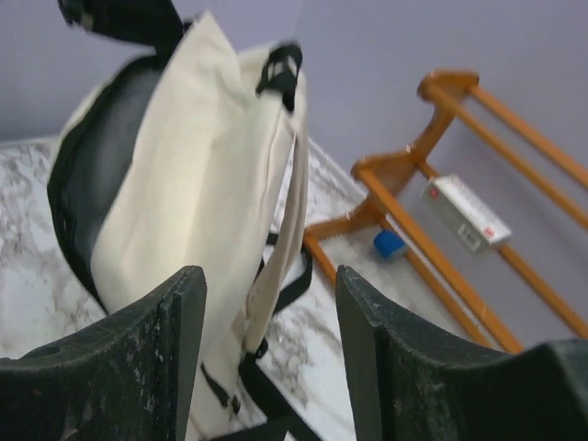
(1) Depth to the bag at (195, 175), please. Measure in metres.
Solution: roughly 0.250 metres
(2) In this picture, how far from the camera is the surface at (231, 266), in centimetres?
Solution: roughly 21.1 centimetres
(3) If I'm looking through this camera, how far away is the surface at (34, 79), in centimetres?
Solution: roughly 60.9 centimetres
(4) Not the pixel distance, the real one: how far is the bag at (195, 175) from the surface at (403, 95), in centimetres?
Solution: roughly 52.8 centimetres
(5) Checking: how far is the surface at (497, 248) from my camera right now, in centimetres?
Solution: roughly 54.4 centimetres
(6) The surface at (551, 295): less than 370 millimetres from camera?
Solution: nope
